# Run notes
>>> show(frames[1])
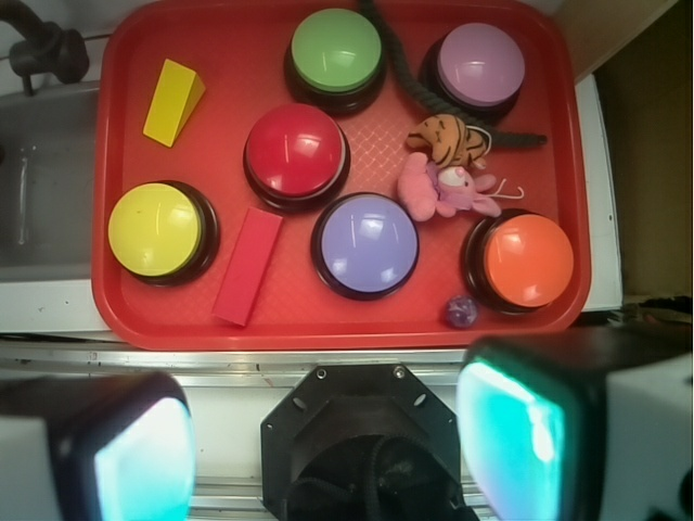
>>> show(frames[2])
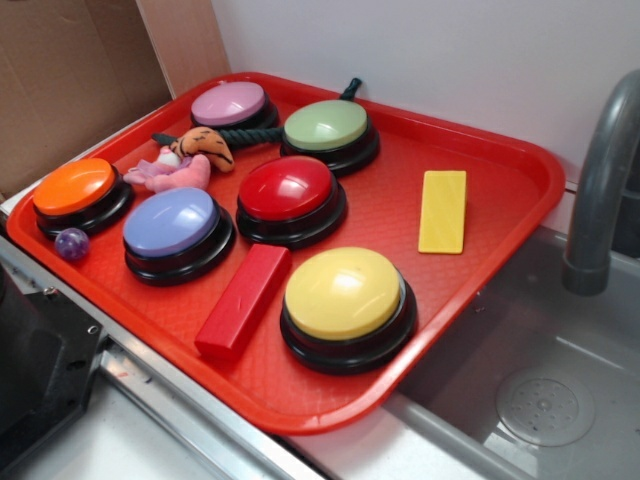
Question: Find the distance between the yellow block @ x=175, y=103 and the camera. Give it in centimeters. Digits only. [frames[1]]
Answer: 28.9

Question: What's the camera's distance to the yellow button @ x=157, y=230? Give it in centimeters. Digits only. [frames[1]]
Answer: 26.5

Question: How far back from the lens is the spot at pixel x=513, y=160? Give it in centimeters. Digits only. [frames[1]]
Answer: 30.6

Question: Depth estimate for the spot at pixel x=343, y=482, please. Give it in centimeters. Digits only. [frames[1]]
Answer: 20.0

